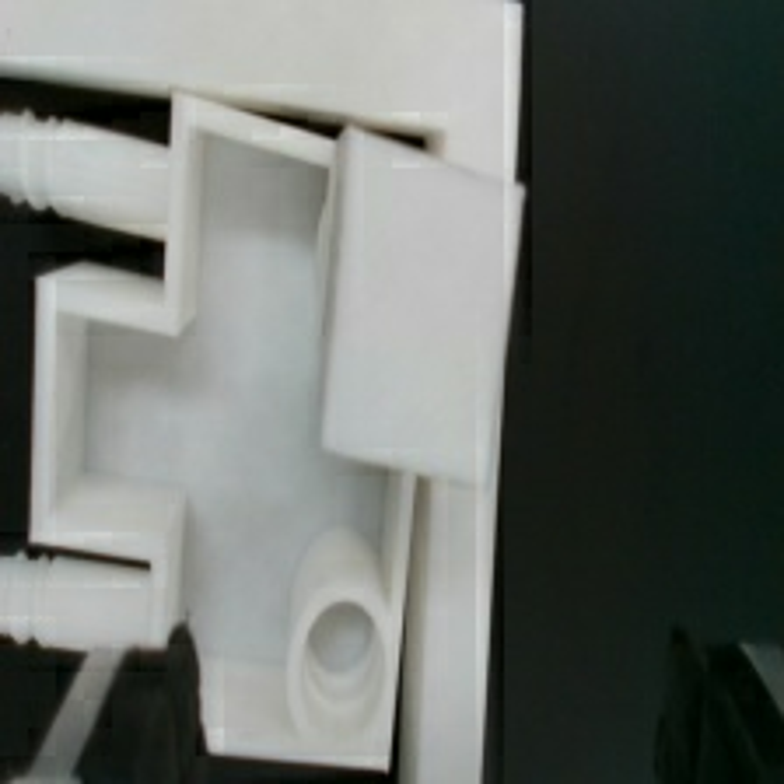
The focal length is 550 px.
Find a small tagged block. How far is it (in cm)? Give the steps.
Pixel: (421, 250)
Edges: (334, 297), (504, 317)
Size in the image = sqrt((504 - 334)^2 + (317 - 297)^2) = 171 px
True size ≈ 3.0 cm
Depth = focal length * true size / size in the image = 550 * 3.0 / 171 = 9.6 cm
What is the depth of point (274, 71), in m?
0.147
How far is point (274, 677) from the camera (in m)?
0.183
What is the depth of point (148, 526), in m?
0.160
